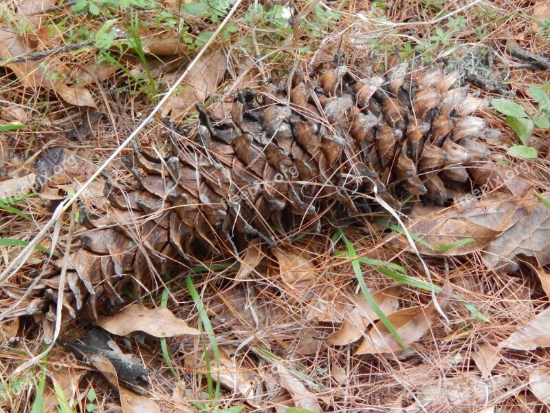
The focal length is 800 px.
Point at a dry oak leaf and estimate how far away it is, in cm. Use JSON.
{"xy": [444, 233], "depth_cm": 32.1}
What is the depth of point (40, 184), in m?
0.342
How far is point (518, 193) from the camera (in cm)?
32.8
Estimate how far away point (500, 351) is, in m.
0.303
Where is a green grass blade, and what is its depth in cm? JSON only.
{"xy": [210, 338], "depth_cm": 30.4}
